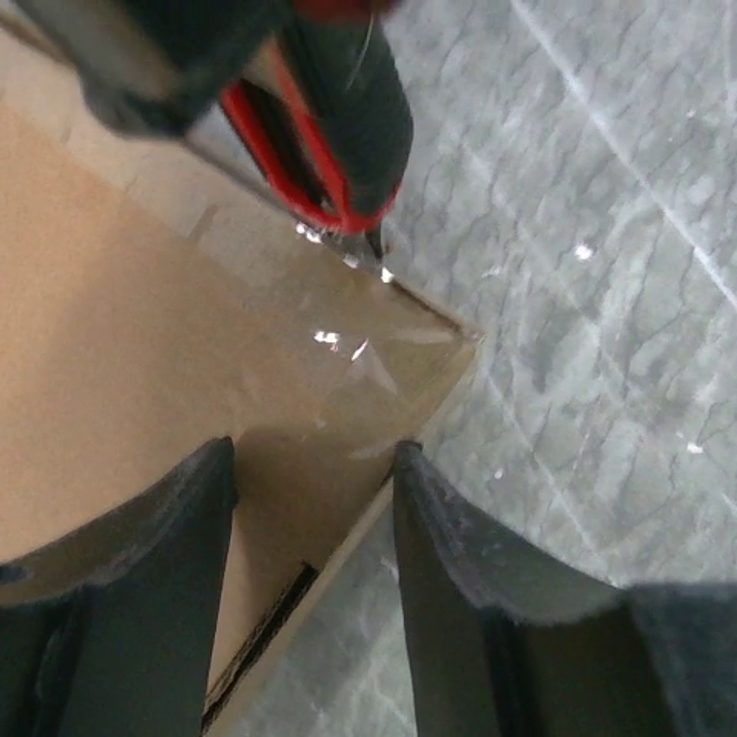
From where this photo was taken, how far away is the box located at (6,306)? Answer in cm. Answer in JSON.
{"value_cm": 16.3}

Need the left-right offset of the box wrt the fingertips. Answer in cm. Answer in JSON. Use signs: + is right.
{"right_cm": -7.7}

